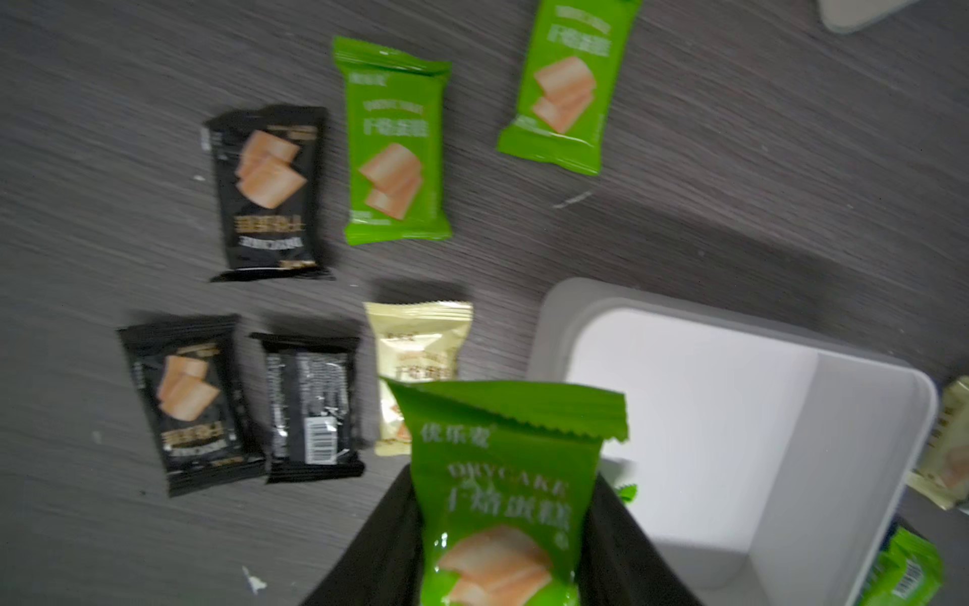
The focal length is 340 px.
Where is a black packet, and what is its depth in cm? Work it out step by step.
Pixel: (179, 352)
Edge pixels: (176, 319), (215, 485)
Size in the image = √((215 - 176)² + (485 - 319)²) = 171 px
Physical size ≈ 8.6 cm
Depth = focal length × physical size / size in the image = 340 × 8.6 / 171 = 17.1 cm
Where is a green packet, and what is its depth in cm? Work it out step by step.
Pixel: (395, 85)
Edge pixels: (348, 140), (441, 135)
Size in the image = √((441 - 348)² + (140 - 135)²) = 93 px
Physical size ≈ 4.3 cm
Depth = focal length × physical size / size in the image = 340 × 4.3 / 93 = 15.7 cm
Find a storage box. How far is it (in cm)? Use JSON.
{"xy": [782, 423], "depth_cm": 22.0}
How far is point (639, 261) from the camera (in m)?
0.19
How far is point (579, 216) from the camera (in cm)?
18.7
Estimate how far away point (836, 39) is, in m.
0.18
